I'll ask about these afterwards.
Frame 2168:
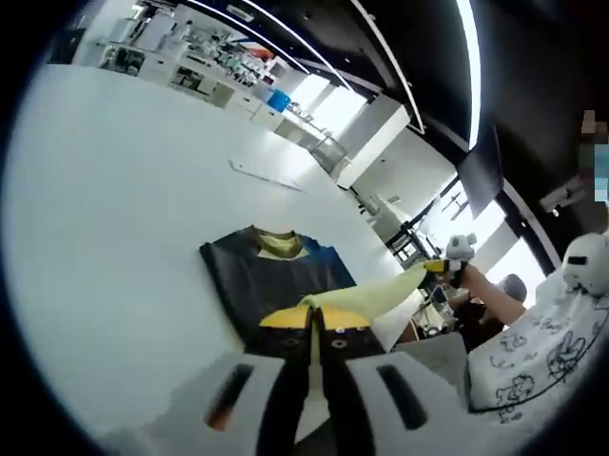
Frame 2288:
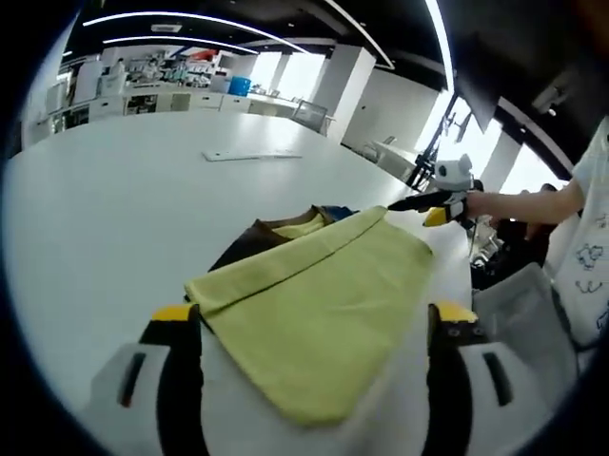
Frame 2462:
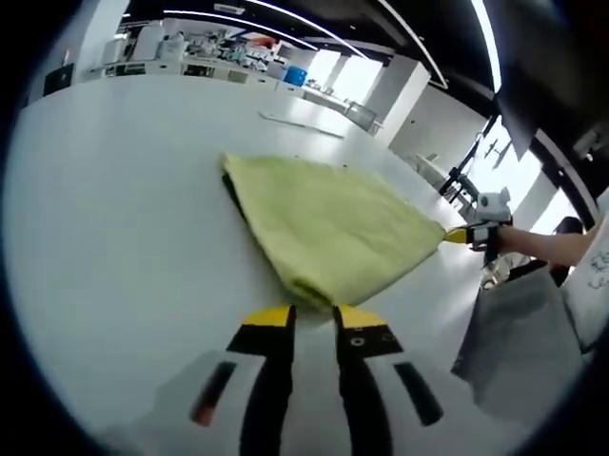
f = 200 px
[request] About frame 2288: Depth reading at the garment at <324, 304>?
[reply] 195 mm
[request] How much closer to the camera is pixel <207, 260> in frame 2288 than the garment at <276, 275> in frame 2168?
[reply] 148 mm
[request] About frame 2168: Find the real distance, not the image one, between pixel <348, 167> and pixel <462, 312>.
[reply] 4158 mm
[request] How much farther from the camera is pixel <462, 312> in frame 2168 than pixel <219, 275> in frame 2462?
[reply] 671 mm
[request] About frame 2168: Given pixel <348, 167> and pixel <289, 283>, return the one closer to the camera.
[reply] pixel <289, 283>
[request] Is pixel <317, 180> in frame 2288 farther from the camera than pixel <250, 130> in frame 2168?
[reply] nope
